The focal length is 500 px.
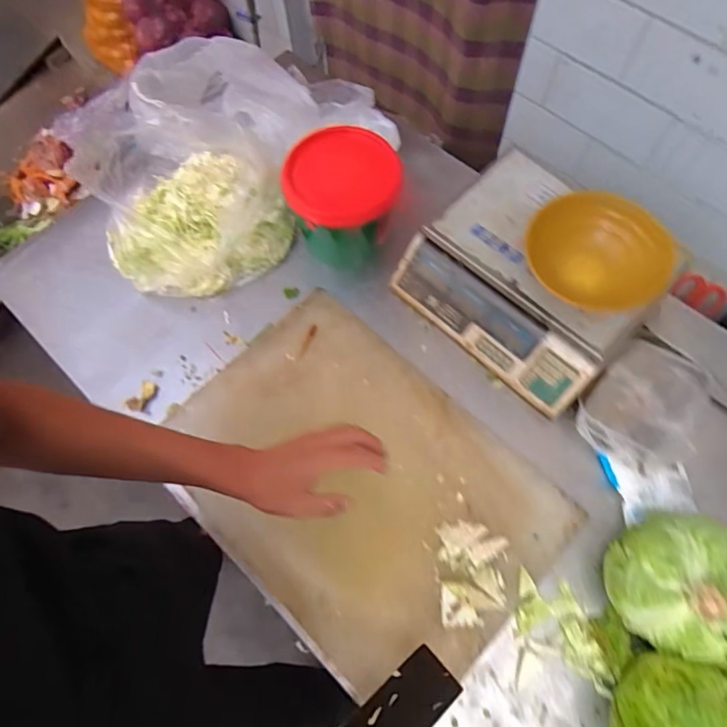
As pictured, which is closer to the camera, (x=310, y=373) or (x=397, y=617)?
(x=397, y=617)

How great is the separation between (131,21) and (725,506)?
2.275 meters

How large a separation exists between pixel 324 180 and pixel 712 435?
0.687 m

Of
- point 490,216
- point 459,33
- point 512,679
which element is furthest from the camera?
point 459,33

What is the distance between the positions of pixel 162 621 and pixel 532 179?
0.807 metres

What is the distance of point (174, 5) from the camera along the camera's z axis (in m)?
1.714

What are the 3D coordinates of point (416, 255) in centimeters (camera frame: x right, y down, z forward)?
(8.9, -18.2, 84.4)

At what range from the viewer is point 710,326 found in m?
0.849

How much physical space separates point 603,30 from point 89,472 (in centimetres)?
107.5

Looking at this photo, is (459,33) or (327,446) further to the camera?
(459,33)

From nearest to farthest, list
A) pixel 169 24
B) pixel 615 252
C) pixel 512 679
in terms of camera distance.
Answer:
pixel 512 679 → pixel 615 252 → pixel 169 24

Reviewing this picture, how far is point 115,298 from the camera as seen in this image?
0.904m

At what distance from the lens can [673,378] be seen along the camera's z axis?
753 mm

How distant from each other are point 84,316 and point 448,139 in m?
1.165

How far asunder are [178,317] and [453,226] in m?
0.503

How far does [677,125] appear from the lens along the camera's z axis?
3.091 feet

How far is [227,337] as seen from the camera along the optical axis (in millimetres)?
876

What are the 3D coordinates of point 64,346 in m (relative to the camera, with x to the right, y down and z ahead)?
(-0.528, -0.030, 0.885)

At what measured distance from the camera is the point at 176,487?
74.3 cm

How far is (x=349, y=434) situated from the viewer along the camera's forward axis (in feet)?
1.820

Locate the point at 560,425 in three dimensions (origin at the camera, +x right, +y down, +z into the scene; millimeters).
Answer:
(305, 97, 774)

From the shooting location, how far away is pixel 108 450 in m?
0.505
